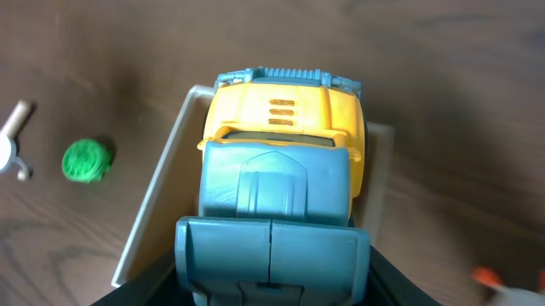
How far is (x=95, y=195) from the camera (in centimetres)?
34.7

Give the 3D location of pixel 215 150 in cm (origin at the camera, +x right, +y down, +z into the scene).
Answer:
(-1.5, 0.0, 7.5)

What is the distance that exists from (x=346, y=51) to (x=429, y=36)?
0.111 m

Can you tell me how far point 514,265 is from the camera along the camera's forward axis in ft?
0.919

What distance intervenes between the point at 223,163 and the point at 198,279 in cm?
3.0

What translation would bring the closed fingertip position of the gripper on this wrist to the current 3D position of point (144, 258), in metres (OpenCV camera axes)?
(-0.109, 0.059, 0.145)

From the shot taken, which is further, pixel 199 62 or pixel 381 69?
pixel 199 62

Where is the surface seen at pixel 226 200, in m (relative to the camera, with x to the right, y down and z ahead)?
(-0.012, 0.013, 0.074)

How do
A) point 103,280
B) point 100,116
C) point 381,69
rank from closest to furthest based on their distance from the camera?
point 103,280, point 381,69, point 100,116

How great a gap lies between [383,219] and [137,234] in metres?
0.248

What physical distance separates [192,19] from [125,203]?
0.280 metres

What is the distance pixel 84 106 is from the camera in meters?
0.387

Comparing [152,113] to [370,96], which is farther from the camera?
[152,113]

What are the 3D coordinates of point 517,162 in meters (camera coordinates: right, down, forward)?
(0.278, 0.012, 0.308)

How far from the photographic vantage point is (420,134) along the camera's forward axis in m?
0.328

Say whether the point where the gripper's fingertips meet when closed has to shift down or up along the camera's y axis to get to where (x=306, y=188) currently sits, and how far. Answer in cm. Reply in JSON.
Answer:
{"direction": "up", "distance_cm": 2.5}

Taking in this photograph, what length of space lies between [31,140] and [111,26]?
0.667ft

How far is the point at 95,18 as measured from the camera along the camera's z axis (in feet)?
1.419

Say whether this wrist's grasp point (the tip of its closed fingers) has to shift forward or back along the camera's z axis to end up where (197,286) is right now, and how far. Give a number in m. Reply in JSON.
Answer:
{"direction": "back", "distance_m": 0.024}

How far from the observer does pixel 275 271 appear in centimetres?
6.7

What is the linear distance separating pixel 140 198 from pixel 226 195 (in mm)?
308

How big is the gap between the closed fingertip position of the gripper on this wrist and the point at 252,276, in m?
0.027

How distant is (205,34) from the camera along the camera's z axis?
40.1 centimetres

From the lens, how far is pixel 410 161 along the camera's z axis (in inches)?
12.60

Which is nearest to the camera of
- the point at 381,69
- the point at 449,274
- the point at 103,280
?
the point at 449,274

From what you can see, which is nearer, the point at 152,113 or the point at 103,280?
the point at 103,280

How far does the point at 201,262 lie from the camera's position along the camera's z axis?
0.069 m
